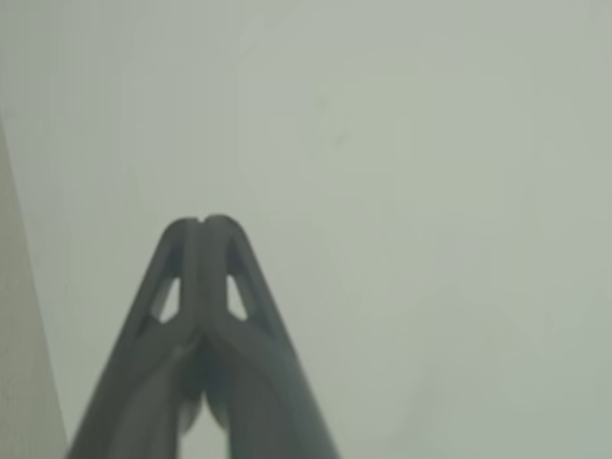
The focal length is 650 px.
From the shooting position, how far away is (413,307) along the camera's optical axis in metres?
0.847

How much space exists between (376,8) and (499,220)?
306 mm

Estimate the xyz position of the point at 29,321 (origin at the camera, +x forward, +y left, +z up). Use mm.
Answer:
(431, 194, -65)

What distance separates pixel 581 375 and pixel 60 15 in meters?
0.775

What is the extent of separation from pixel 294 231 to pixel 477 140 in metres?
0.223

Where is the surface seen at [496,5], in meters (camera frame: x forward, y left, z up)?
(0.618, -0.177, 0.212)

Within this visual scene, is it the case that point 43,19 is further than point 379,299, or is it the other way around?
point 379,299

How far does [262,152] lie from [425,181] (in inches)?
7.34

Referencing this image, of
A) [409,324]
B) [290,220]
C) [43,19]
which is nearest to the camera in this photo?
[43,19]

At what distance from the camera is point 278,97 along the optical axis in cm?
64.3

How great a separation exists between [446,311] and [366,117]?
31.2 cm

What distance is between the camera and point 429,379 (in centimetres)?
91.5

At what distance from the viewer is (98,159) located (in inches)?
25.97

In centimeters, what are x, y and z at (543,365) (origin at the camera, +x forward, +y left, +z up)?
(89.1, -30.5, -17.6)

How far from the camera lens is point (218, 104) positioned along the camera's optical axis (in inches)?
25.11

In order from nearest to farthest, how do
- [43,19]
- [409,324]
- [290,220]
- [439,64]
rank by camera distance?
[43,19], [439,64], [290,220], [409,324]

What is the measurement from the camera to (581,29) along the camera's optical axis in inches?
25.33

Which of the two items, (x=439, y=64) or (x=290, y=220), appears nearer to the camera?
(x=439, y=64)

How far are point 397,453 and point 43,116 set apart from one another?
27.57 inches

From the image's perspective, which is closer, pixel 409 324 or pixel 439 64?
pixel 439 64

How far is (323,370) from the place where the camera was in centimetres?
89.8

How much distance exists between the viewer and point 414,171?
72.1 cm

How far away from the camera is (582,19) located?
0.637 meters
